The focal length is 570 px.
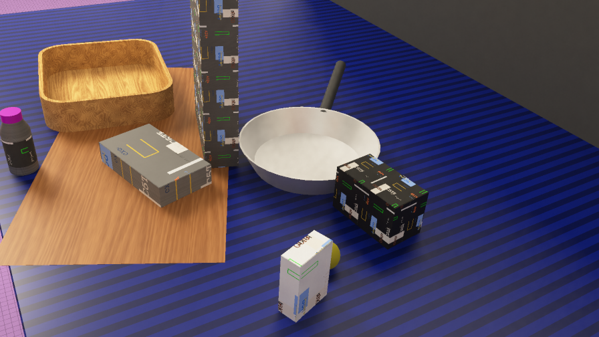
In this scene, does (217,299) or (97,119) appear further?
(97,119)

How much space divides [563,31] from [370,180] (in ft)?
1.855

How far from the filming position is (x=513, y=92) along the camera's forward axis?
1233mm

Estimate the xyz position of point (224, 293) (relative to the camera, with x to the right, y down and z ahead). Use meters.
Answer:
(-0.095, 0.159, 0.725)

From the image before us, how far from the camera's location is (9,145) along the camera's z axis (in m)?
0.877

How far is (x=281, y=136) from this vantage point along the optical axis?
104.9 cm

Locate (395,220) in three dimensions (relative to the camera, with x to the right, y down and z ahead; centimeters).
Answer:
(13.2, 7.1, 78.5)

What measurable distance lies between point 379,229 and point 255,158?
0.276m

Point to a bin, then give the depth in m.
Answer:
(103, 79), 1.205 m

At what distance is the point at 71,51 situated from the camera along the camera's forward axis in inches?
47.72

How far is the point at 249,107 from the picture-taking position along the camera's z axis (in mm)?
1143

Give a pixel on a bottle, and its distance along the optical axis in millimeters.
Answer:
(17, 142), 877 millimeters

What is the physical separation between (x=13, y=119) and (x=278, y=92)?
52.7cm

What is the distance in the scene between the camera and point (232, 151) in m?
0.947

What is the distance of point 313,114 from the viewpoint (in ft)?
3.488

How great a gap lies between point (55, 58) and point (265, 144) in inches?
20.58

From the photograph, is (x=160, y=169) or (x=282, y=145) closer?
(x=160, y=169)

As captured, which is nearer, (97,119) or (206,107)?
(206,107)

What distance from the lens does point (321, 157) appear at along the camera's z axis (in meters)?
0.998

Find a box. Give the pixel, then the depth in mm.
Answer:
(380, 200), 791 mm
